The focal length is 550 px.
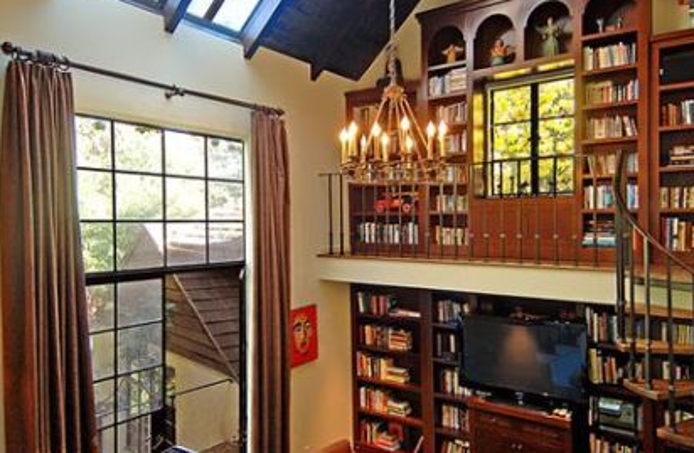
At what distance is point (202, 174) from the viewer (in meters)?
4.91

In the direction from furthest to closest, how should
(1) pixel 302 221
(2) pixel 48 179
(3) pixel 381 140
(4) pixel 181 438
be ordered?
(1) pixel 302 221, (4) pixel 181 438, (2) pixel 48 179, (3) pixel 381 140

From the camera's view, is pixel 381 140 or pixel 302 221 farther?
pixel 302 221

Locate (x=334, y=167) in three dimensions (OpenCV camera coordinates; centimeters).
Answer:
(-15, -68, 631)

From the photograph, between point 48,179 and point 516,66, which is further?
point 516,66

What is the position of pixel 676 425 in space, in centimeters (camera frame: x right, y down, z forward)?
(200, 120, 340)

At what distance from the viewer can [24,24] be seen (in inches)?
143

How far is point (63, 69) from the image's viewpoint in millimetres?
3750

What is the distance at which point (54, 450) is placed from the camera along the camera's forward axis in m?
3.60

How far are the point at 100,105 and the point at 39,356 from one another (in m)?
1.82

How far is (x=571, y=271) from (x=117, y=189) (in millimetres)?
3606

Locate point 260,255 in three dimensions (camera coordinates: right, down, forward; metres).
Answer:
(-0.82, 0.27, 5.17)

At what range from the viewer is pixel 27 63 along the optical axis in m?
3.55

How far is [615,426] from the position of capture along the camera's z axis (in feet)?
16.1

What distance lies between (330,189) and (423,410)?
8.64 feet

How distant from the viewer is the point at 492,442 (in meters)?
5.24

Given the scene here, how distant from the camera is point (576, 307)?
516cm

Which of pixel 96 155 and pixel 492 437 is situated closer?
pixel 96 155

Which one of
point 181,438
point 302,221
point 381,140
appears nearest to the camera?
point 381,140

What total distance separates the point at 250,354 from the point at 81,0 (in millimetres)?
3251

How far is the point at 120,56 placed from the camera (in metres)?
4.19

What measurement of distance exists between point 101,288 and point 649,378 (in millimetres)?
3770

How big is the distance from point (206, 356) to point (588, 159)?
3.84 meters
